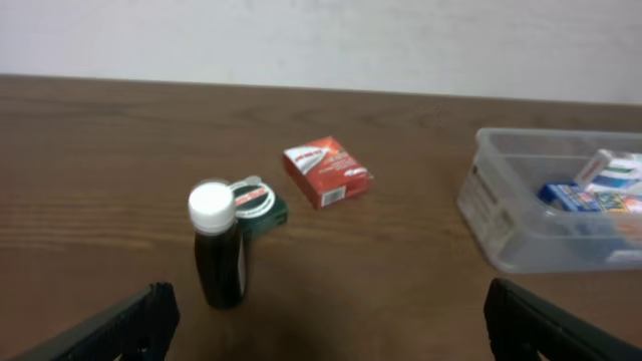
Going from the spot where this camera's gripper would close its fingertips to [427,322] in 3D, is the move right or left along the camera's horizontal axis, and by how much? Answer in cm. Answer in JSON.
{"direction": "right", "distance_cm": 9.3}

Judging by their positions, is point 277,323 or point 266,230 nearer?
point 277,323

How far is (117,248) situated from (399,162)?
34.8 cm

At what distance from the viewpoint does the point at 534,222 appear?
0.278 meters

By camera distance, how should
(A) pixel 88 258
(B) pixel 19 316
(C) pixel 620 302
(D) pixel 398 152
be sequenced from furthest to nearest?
1. (D) pixel 398 152
2. (C) pixel 620 302
3. (A) pixel 88 258
4. (B) pixel 19 316

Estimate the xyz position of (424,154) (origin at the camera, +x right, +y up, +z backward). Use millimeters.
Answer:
(149, 38, -477)

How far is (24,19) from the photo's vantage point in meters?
0.471

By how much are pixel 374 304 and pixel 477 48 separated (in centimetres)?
50.5

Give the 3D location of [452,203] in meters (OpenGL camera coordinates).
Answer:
(0.162, -0.027, -0.405)

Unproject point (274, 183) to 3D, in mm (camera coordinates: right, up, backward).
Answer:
(-59, -2, -397)

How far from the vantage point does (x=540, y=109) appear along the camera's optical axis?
64.0 cm

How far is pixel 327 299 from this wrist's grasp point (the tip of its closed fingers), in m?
0.209

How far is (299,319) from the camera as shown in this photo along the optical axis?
0.274 metres

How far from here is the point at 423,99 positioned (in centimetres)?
61.5

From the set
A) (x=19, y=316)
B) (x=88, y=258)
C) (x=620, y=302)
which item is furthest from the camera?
(x=620, y=302)

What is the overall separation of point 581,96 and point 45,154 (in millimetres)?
936

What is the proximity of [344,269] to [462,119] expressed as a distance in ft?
1.280

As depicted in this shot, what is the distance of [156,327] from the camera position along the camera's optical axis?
86mm

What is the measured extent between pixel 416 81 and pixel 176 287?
1.724ft

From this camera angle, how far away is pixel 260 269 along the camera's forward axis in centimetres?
30.6

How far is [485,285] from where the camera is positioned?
32.1 cm

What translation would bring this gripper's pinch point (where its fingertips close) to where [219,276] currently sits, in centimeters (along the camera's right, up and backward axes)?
(-7.4, -3.5, -14.0)

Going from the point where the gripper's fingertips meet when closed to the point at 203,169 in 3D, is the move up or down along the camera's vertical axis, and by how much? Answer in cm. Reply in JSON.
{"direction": "up", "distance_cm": 4.7}

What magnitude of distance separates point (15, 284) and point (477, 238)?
43.7cm

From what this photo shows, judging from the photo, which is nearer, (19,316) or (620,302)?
(19,316)

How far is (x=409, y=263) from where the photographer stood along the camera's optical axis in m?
0.331
